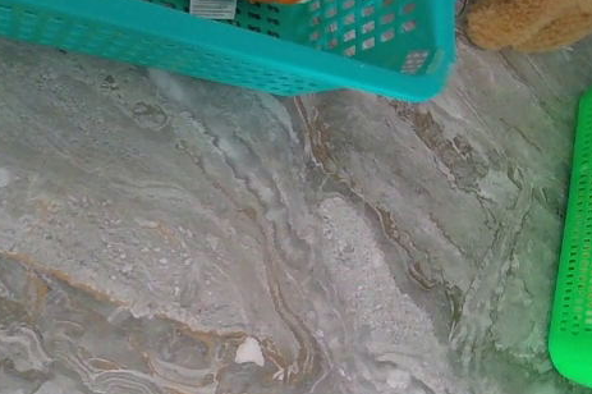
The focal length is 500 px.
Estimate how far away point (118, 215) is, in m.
0.289
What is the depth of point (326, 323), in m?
0.355
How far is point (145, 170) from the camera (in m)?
0.298
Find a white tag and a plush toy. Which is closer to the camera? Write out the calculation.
White tag: at (215, 7), depth ≈ 31.2 cm
Plush toy: at (545, 10), depth ≈ 40.9 cm
Comparison: 31.2 < 40.9
Answer: white tag
